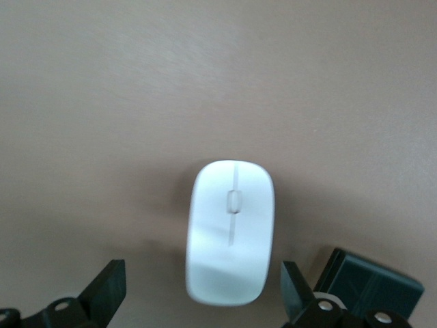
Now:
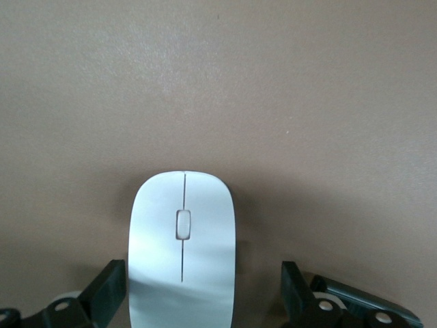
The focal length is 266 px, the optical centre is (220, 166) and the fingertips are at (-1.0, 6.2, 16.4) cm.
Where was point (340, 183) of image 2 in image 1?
[357, 173]
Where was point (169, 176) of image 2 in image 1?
[223, 163]
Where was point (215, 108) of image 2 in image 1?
[257, 111]
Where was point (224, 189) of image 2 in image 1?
[266, 176]
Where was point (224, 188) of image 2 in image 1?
[266, 175]
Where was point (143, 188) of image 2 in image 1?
[203, 173]
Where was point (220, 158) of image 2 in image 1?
[260, 152]
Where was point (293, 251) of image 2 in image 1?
[317, 231]
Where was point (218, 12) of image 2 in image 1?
[260, 34]
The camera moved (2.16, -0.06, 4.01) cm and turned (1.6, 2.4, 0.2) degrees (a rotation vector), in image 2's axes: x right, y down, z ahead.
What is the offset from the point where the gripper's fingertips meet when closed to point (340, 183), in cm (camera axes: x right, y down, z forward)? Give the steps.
In image 1: (357, 173)
Lens distortion: small
Corrected for the turn = (357, 173) rotated by (-1.6, -2.4, -0.2) degrees = (343, 180)
Shift in x = 343 - 340 = 3 px, too small to triangulate
Depth by eye ≈ 16.7 cm
Right of the camera = (x - centre x) * depth / focal length = (340 - 220) * 16.7 / 266 = 7.5 cm
Down from the camera = (y - centre y) * depth / focal length = (183 - 166) * 16.7 / 266 = 1.1 cm
Offset = (right, down, depth) - fingertips = (7.5, 1.1, 16.7) - (-1.0, 6.2, 16.4) = (8.5, -5.1, 0.3) cm
If I closed now, would that point be between the fingertips? no
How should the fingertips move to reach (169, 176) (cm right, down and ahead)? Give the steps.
In image 1: (223, 163)
Lens distortion: small
Corrected for the turn = (223, 163) rotated by (-1.6, -2.4, -0.2) degrees = (212, 170)
Shift in x = 212 - 169 = 43 px
Pixels from centre = 212 - 220 = -8 px
Depth = (focal length * move right - pixels from centre * move ahead) / shift = (266 * 2.16 - (-8) * 4.01) / 43 = (574.56 - (-32.08)) / 43 = 606.64 / 43 = 14.1 cm
Right of the camera = (x - centre x) * depth / focal length = (169 - 220) * 14.1 / 266 = -2.7 cm
Down from the camera = (y - centre y) * depth / focal length = (176 - 166) * 14.1 / 266 = 0.5 cm
Offset = (right, down, depth) - fingertips = (-2.7, 0.5, 14.1) - (-1.0, 6.2, 16.4) = (-1.7, -5.7, -2.3) cm
If I closed now, would that point be between the fingertips? no
